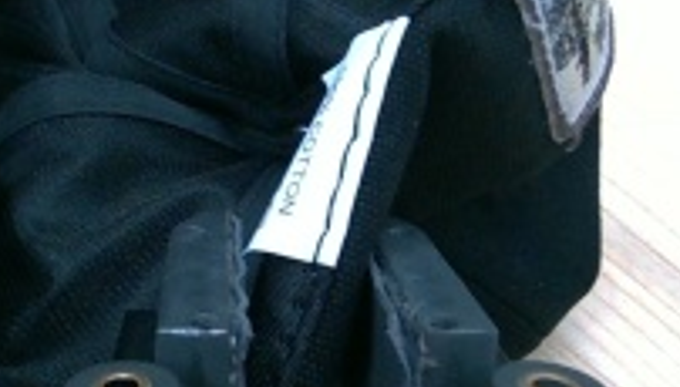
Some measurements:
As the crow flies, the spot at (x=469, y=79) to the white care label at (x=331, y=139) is 21 mm.
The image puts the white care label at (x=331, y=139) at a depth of 93 mm.
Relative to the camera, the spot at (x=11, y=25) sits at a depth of 175 mm.
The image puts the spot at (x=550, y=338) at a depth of 163 mm.
